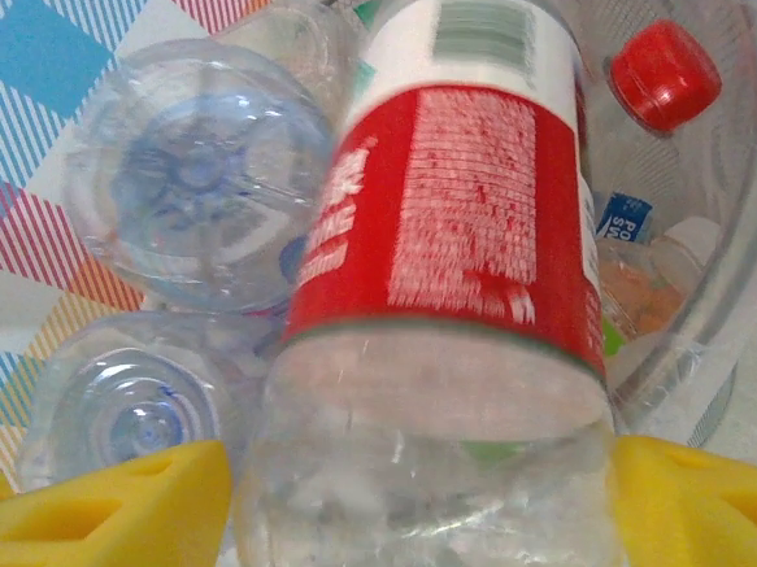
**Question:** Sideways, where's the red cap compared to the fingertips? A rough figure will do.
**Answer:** right by 7 cm

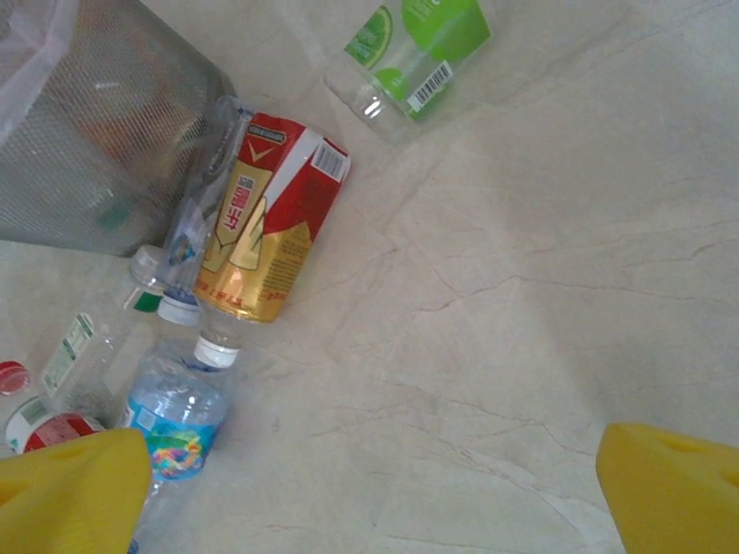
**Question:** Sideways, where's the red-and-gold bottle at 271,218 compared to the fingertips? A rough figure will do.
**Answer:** left by 6 cm

